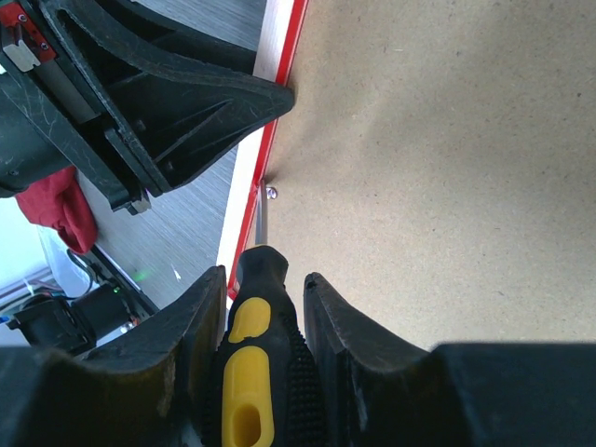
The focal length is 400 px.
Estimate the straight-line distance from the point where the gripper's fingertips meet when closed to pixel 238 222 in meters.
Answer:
0.136

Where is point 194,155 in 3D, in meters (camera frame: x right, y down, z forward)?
(-0.053, -0.035, 0.201)

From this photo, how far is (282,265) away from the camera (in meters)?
0.143

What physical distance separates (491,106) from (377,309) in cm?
12.8

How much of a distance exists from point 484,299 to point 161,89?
0.171 metres

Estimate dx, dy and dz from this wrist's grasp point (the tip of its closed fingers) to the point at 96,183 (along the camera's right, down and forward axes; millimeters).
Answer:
(-74, -37, 18)

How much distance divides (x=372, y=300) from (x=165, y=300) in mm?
318

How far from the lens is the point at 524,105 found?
0.486ft

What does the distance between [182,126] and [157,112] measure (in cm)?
1.5

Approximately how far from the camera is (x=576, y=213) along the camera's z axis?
0.500 ft

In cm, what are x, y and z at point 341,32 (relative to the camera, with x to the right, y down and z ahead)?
(1.9, -8.5, 18.1)

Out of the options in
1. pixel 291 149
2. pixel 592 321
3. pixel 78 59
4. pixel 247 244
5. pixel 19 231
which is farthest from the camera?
pixel 19 231

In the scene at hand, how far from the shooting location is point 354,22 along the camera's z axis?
0.176 meters

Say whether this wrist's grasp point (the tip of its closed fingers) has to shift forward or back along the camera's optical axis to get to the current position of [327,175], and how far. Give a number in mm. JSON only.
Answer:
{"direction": "forward", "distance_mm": 73}

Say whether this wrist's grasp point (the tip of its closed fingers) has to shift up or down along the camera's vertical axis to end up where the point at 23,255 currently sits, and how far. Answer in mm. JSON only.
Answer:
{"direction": "down", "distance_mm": 43}

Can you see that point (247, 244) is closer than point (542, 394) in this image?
No

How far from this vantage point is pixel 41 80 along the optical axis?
134 millimetres

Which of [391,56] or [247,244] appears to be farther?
[247,244]

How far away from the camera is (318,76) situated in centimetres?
19.9

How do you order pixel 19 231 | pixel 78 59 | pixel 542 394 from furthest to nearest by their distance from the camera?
pixel 19 231, pixel 78 59, pixel 542 394

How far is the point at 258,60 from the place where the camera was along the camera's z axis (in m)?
0.206

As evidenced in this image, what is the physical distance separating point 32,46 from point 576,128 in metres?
0.181

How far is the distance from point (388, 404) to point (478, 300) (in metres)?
0.181

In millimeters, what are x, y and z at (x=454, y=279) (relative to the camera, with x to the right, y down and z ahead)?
(75, 27, 197)

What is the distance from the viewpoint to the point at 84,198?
0.505 meters

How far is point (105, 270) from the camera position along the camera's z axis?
1.785ft

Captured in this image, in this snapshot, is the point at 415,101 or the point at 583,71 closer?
the point at 583,71
